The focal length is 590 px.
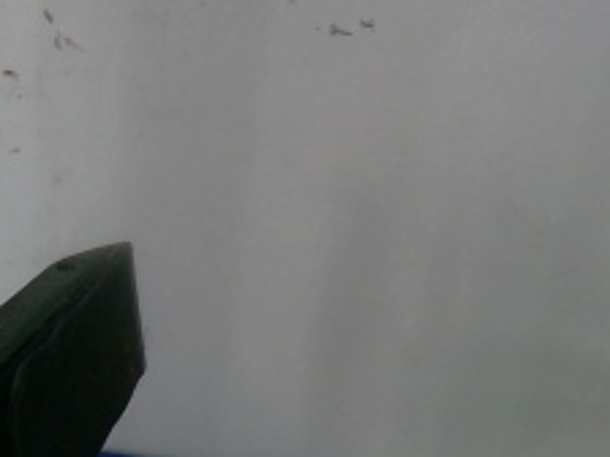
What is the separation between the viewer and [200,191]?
22.3 cm

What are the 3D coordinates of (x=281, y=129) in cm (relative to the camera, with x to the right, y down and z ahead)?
(-0.8, -3.6, 21.4)

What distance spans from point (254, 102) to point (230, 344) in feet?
0.313

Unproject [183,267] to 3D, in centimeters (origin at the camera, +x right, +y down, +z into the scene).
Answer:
(-4.7, 1.5, 23.1)

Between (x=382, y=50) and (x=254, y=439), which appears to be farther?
(x=254, y=439)

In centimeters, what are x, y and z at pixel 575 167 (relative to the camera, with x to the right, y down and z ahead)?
(9.7, -2.2, 20.8)

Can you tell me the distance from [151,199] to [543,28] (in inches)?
6.00

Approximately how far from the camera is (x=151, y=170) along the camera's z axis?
222mm

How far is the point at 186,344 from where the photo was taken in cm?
23.9

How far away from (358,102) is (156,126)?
2.91 inches

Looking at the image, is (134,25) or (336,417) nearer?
(134,25)

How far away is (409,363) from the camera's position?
23.2 cm

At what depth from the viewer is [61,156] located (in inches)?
8.84

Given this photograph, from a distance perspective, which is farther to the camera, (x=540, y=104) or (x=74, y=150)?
(x=74, y=150)

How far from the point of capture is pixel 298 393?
0.786 feet

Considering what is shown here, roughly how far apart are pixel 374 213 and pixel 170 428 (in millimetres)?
125

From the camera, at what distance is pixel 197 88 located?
0.701 ft

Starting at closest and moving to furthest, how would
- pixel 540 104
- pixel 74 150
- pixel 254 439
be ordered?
pixel 540 104, pixel 74 150, pixel 254 439

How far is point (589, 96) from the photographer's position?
0.201m

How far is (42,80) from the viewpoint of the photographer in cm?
21.8

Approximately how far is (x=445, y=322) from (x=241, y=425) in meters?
0.095

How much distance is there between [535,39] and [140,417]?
21.2 cm

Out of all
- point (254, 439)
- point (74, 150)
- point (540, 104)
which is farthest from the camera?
point (254, 439)
